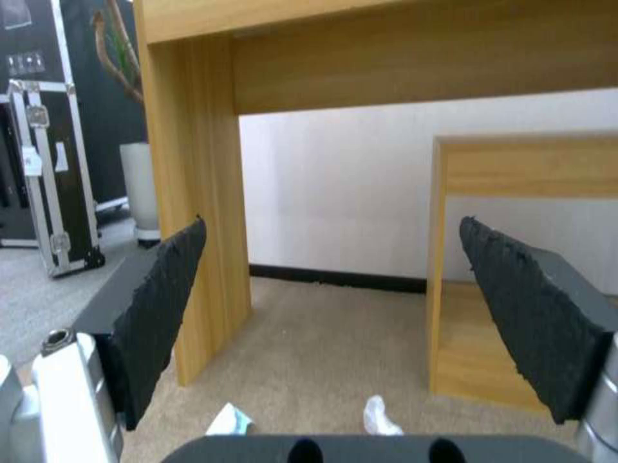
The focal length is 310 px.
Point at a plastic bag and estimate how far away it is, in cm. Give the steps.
Position in the image: (378, 425)
Edges: (365, 429), (386, 416)
Size in pixels = sqrt((386 - 365)^2 + (429 - 416)^2) = 25 px
Actual size ≈ 5.5 cm
Distance from the camera = focal length * actual size / size in pixels = 310 * 5.5 / 25 = 68.2 cm
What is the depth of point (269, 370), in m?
0.907
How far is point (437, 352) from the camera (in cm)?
78.7
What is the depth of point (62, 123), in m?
1.501
